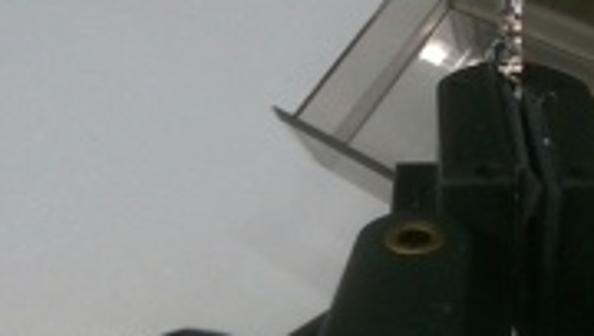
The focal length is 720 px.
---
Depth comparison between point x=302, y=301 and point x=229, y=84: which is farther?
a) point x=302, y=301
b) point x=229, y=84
b
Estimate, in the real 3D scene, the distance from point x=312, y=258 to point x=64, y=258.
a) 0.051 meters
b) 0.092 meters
b
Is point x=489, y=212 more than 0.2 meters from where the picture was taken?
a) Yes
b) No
b
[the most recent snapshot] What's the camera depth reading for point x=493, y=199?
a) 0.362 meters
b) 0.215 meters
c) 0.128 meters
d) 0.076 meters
d
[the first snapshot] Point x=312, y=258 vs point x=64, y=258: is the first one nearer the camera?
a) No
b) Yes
b
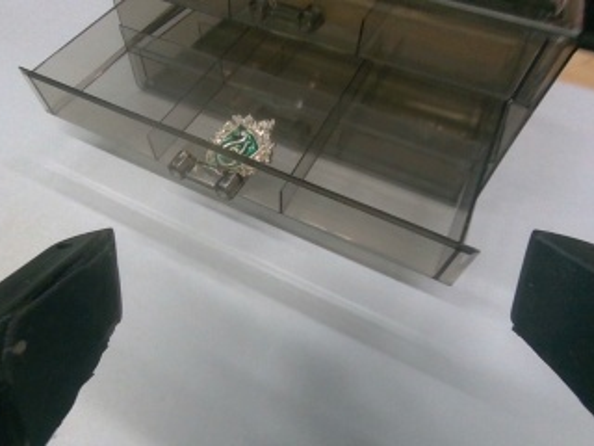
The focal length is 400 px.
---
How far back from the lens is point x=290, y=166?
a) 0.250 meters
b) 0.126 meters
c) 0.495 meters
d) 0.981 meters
a
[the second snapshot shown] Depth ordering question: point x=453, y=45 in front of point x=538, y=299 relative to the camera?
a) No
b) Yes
a
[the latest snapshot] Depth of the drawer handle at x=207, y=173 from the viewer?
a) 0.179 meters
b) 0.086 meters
a
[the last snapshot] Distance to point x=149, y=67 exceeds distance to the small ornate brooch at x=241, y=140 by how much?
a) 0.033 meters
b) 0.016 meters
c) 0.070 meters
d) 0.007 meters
c
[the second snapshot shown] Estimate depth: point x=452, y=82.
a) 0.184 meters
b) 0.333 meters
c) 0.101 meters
a
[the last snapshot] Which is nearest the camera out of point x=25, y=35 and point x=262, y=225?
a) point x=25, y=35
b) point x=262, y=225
b
